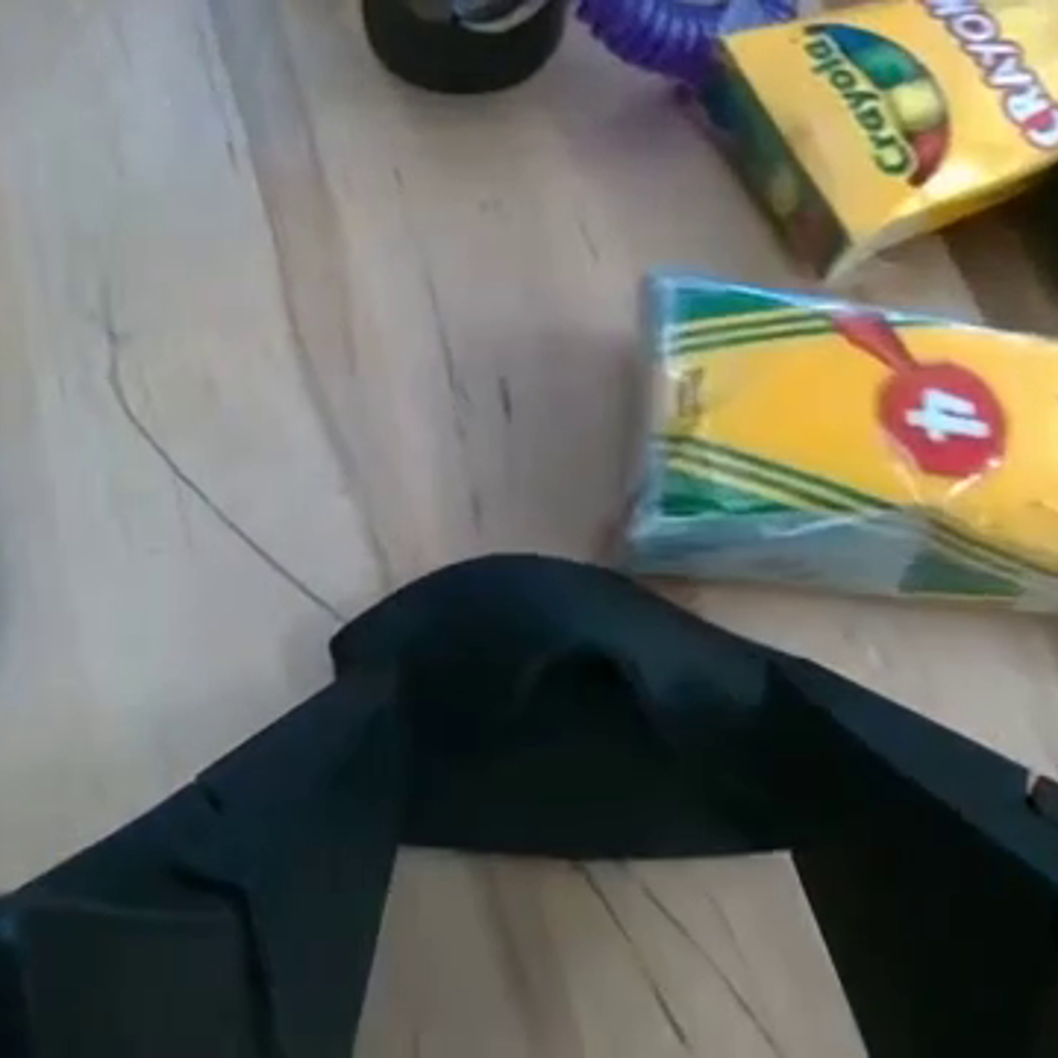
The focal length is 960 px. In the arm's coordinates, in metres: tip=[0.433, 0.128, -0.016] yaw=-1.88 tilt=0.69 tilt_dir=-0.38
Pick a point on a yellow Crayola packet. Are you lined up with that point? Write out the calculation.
Yellow Crayola packet: pixel (897, 454)
Going straight down, the gripper lands at: (604, 689)
Offset right in the picture ≈ 0.030 m
Offset up in the picture ≈ 0.023 m
Picture right, in the arm's axes = (cos(yaw), sin(yaw)) = (cos(-1.88), sin(-1.88)) = (-0.304, -0.953)
Picture up, in the arm's axes = (-sin(yaw), cos(yaw)) = (0.953, -0.304)
Move = offset right × picture right + offset up × picture up = 0.030 × (-0.304, -0.953) + 0.023 × (0.953, -0.304) = (0.013, -0.036) m
New position = tip + move = (0.433, 0.128) + (0.013, -0.036) = (0.446, 0.092) m
Length of the move = √(0.013² + (-0.036)²) = 0.038 m
Lined up (within 0.02 m)? 0.038 ≥ 0.02, so no
